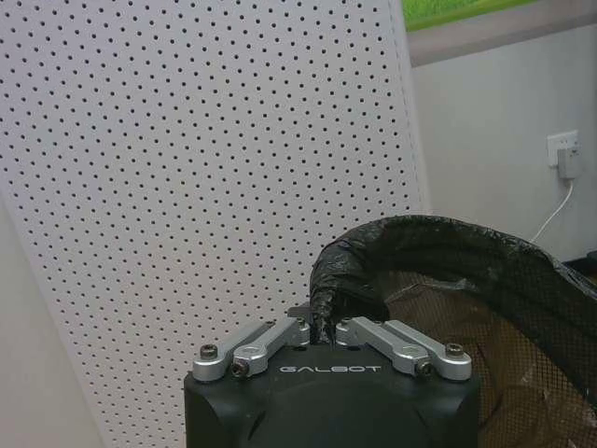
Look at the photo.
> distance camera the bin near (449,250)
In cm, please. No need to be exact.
29cm
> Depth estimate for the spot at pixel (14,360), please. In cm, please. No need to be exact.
54cm
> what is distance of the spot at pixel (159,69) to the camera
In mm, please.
424mm
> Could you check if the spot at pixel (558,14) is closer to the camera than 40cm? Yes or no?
No
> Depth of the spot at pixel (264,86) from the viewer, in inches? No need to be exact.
17in
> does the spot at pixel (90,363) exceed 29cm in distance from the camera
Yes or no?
Yes
